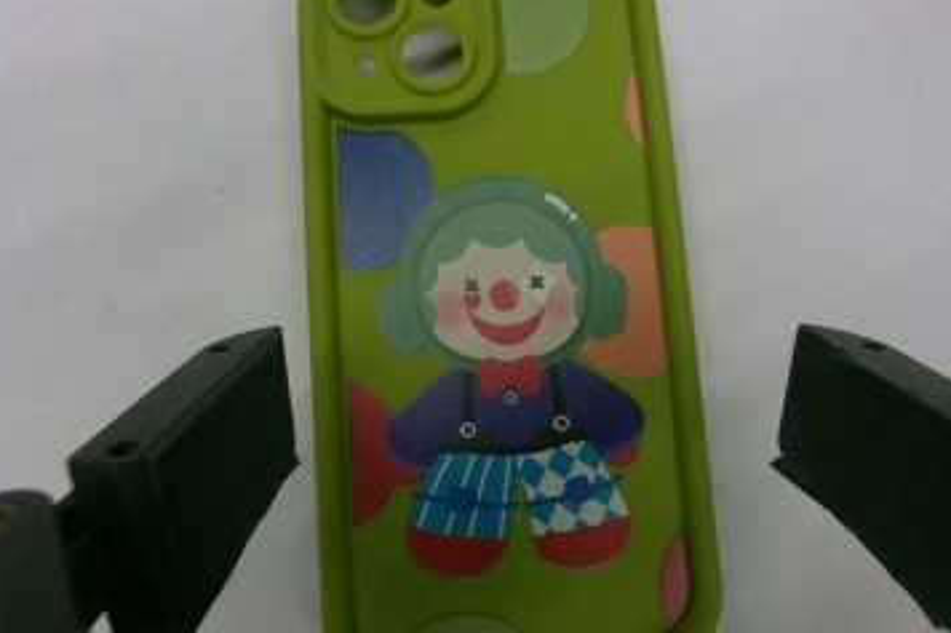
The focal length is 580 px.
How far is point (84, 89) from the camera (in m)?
0.132
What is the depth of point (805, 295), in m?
0.132
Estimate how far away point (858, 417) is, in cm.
7.5
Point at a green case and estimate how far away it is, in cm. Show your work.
Location: (516, 519)
Opposite edges: (312, 317), (688, 304)
Span in pixels = sqrt((688 - 312)^2 + (317 - 304)^2) = 376 px
Physical span ≈ 7.6 cm
Distance from the camera = focal length * physical span / span in pixels = 580 * 7.6 / 376 = 11.7 cm
